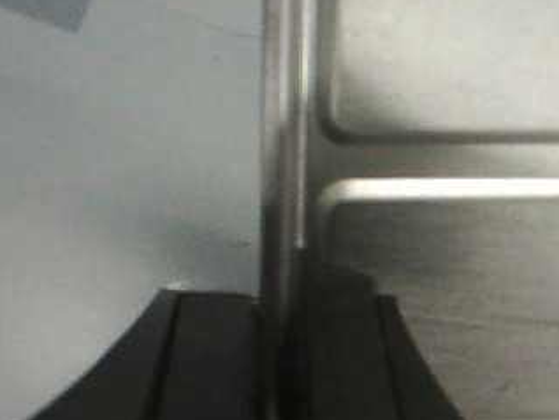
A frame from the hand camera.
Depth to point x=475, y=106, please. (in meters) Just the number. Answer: 0.126
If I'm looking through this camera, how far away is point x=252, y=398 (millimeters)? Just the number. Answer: 92
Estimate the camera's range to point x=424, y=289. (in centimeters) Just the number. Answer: 13.0
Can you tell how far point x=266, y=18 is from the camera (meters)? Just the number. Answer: 0.117
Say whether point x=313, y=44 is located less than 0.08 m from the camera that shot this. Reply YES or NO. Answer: NO
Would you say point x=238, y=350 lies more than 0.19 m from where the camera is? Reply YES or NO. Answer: NO
